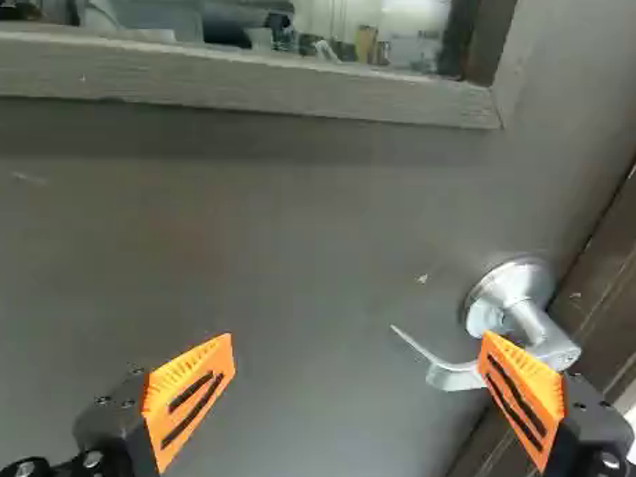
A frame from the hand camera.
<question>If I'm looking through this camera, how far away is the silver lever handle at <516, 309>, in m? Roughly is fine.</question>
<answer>Roughly 0.25 meters.</answer>
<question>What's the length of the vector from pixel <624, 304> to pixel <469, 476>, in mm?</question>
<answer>About 336 millimeters, straight-line.</answer>
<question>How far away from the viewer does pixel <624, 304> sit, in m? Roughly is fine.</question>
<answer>Estimated at 0.24 meters.</answer>
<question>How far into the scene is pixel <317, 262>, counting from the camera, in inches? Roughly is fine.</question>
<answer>Close to 9 inches.</answer>
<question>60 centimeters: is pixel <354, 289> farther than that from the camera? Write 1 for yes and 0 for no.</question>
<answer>0</answer>
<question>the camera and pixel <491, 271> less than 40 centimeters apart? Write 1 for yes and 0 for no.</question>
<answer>1</answer>
